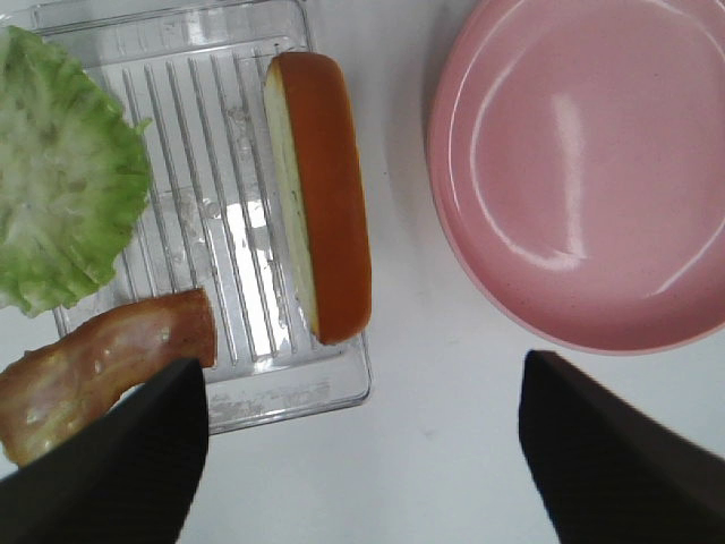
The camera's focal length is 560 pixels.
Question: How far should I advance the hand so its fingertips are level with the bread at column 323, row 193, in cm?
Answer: 5.4

